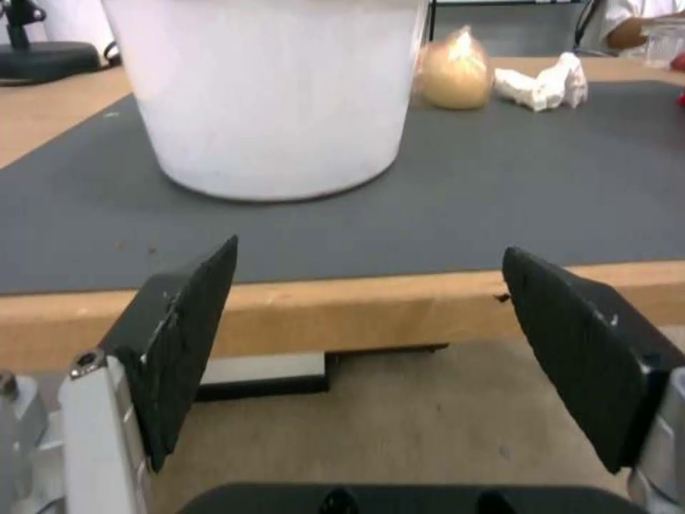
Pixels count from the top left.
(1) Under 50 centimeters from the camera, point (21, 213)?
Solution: yes
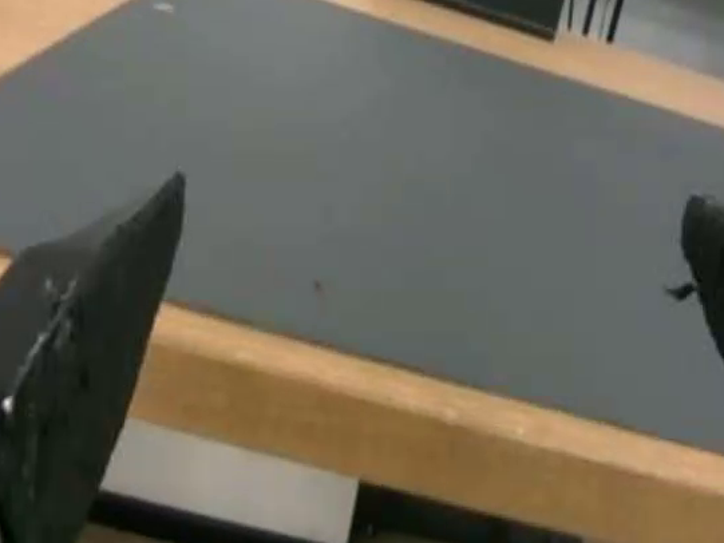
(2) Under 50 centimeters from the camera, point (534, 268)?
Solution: yes
